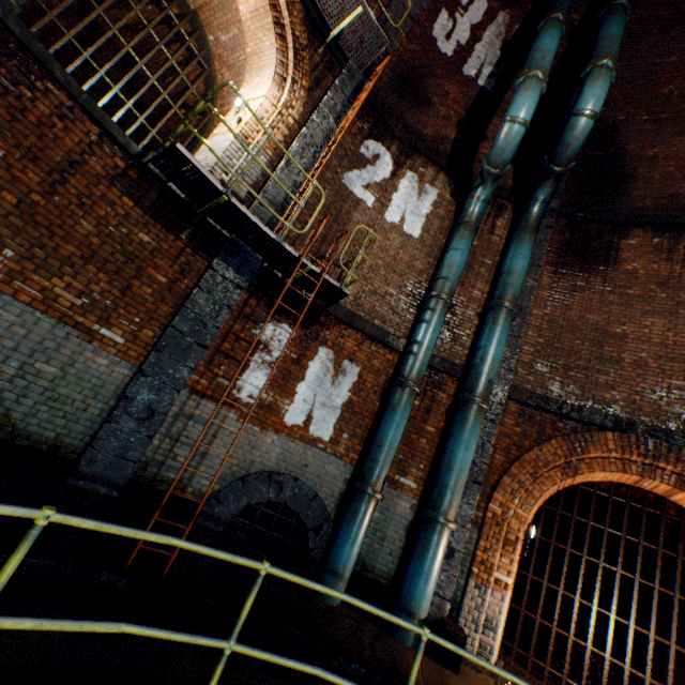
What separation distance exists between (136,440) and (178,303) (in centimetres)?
213

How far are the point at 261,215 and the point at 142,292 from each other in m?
2.41

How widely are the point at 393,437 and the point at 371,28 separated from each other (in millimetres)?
7980

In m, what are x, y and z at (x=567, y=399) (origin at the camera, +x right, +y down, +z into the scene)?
(4.39, 1.12, 6.68)

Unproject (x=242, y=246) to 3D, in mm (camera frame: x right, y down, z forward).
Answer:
(-1736, -1662, 5941)

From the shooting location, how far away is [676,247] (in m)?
7.36

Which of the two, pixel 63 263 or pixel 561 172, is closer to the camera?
pixel 63 263

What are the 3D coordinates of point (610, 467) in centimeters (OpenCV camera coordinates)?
(470, 218, 600)

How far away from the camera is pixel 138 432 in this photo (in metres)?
4.95

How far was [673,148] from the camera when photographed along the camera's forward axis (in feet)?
27.0

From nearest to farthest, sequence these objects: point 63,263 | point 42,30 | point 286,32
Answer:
point 63,263 → point 286,32 → point 42,30

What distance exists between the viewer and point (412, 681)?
2615 millimetres

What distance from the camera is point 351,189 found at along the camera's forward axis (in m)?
7.57

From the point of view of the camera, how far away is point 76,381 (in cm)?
465

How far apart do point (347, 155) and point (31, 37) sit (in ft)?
17.2

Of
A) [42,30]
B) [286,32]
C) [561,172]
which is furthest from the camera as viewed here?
[42,30]

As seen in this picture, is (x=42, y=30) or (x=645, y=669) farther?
(x=42, y=30)

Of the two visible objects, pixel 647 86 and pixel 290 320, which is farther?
pixel 647 86

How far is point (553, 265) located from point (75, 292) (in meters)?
9.22

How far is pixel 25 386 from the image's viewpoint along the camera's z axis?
430 centimetres

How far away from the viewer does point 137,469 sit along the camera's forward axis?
5.09 metres

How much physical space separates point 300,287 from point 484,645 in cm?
672

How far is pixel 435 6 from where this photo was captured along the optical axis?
28.1ft
